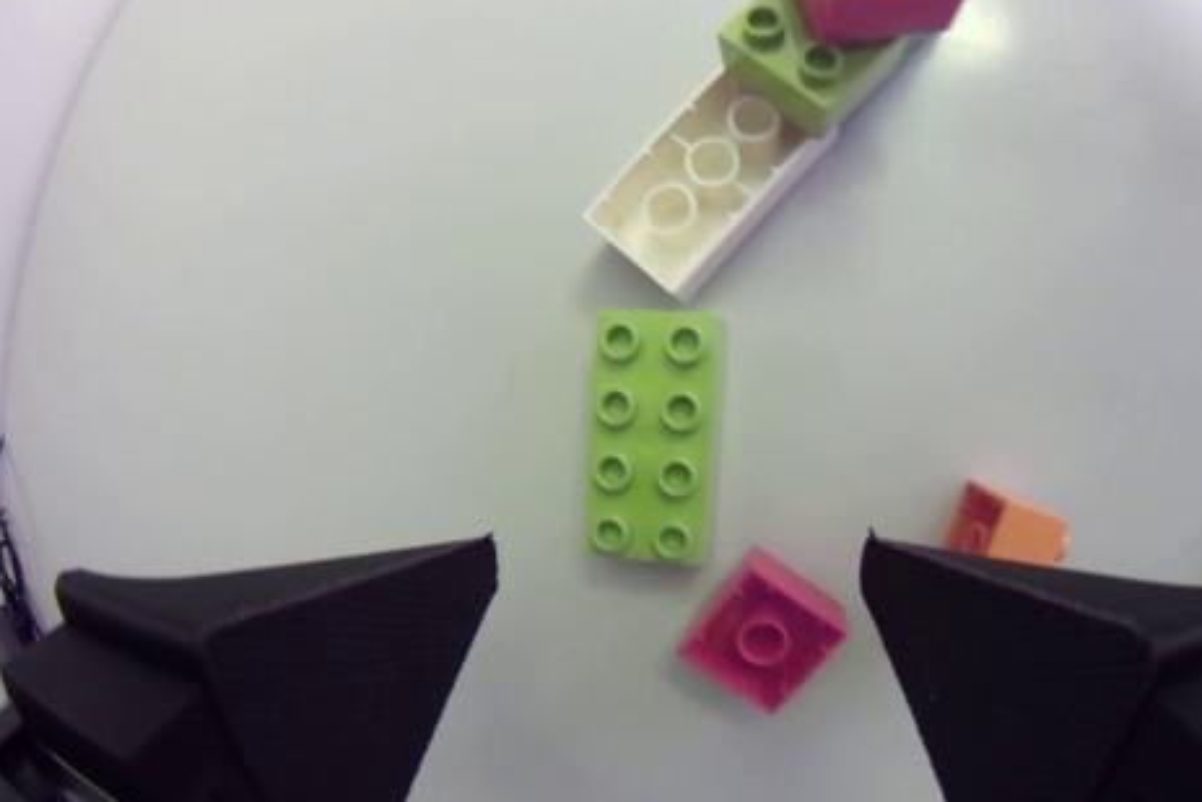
Is the green square brick at (x=808, y=76) lost if only the right half of the frame is kept?

no

Which side of the image centre has room free of the green square brick at (x=808, y=76), left or right?

left

